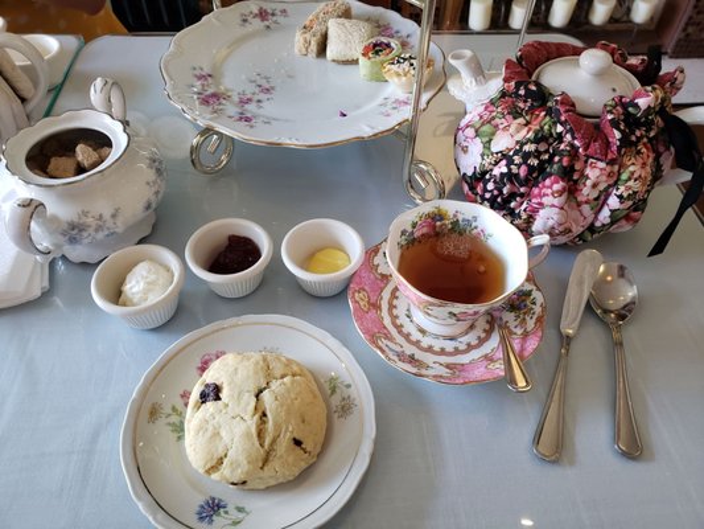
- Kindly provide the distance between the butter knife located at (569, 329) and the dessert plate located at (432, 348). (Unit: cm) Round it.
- 10 cm.
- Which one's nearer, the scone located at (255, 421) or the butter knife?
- The scone.
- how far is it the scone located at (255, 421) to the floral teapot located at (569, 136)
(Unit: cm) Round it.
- 29 cm.
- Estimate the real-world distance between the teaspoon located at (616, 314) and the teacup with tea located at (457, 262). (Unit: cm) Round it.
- 12 cm.
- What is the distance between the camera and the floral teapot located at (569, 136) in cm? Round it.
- 52 cm.
